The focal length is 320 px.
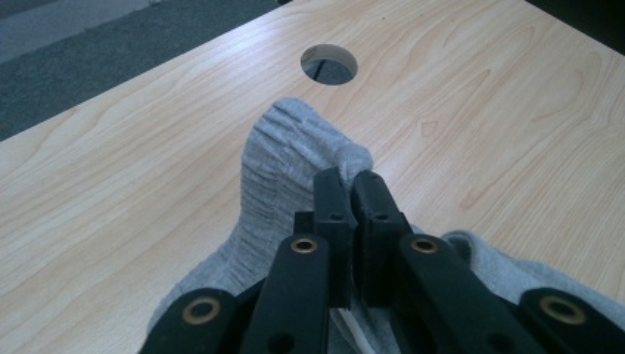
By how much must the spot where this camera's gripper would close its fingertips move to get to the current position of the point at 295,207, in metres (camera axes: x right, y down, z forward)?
(-0.018, 0.007, 0.037)

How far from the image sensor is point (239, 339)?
0.058 m

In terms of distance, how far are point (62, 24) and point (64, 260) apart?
127.2 centimetres

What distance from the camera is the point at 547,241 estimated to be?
0.705ft

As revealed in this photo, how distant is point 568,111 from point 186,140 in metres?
0.318

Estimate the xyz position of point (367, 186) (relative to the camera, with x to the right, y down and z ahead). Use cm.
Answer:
(1.7, 0.3, 9.9)

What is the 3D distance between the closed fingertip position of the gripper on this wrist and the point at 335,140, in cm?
3.6

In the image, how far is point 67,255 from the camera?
7.07 inches

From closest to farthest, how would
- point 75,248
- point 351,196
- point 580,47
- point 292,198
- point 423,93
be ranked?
1. point 351,196
2. point 292,198
3. point 75,248
4. point 423,93
5. point 580,47

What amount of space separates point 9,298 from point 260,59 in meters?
0.223

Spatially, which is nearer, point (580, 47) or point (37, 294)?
point (37, 294)

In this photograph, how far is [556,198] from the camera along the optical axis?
232mm

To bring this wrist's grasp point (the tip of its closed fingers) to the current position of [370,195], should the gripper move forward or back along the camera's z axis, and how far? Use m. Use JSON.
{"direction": "back", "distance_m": 0.021}

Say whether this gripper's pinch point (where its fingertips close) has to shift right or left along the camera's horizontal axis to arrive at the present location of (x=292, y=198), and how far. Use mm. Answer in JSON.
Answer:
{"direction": "left", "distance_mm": 19}

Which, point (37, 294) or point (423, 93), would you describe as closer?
point (37, 294)

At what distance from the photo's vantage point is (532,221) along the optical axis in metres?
0.221

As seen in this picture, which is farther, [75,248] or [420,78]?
[420,78]

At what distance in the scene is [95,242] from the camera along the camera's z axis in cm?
18.5

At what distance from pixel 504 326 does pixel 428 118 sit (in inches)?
8.93

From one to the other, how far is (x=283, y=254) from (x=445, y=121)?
8.93 inches

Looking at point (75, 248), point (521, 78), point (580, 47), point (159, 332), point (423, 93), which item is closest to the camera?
point (159, 332)

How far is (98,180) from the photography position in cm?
20.3

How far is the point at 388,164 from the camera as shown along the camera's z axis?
0.758ft

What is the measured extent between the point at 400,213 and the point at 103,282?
0.173 m

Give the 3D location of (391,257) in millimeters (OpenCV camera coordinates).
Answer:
(20, 20, 80)

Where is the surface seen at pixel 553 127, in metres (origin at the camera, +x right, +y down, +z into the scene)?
(0.201, -0.041, 0.266)

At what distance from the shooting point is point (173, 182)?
0.208 m
